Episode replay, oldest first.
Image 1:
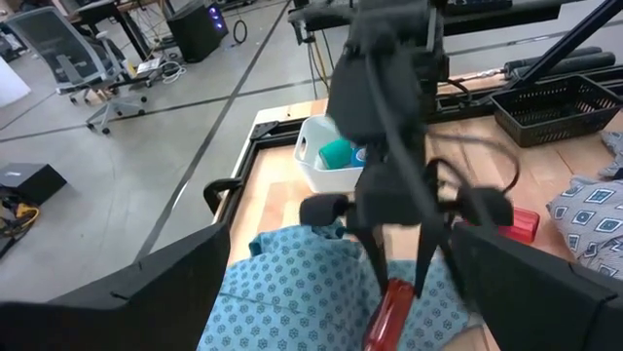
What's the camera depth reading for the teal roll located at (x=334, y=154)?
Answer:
0.56 meters
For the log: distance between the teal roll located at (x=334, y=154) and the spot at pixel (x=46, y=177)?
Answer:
2.90 meters
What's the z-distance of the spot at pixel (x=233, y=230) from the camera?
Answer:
0.54 meters
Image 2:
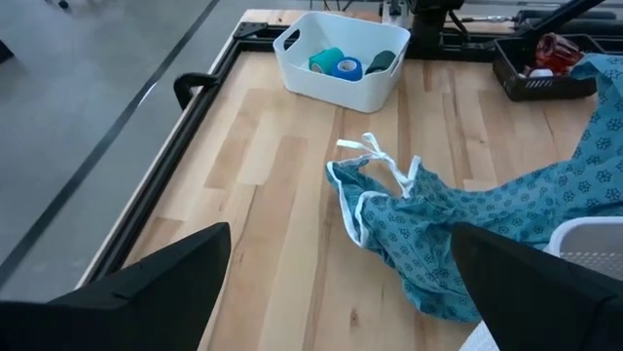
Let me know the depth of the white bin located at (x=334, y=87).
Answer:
0.49 meters
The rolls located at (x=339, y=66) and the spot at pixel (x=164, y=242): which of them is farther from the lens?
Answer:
the rolls located at (x=339, y=66)
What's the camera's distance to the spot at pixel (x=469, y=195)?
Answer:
0.36 meters
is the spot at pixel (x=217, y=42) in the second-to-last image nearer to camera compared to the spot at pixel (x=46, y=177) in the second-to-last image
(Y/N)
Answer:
N
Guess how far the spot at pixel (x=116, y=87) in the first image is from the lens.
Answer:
3.87 meters
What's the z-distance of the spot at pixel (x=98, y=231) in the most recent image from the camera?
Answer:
1.34 meters
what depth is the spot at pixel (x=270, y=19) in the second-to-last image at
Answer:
4.83 meters
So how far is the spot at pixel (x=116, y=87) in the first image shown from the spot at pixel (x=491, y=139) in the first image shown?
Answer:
4.44 meters
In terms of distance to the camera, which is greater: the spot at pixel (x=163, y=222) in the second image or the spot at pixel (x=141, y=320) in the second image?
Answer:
the spot at pixel (x=163, y=222) in the second image
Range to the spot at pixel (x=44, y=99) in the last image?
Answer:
1.95 meters
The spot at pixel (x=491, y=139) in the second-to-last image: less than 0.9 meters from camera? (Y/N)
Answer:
Y
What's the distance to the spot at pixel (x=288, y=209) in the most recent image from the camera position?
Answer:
0.40 meters
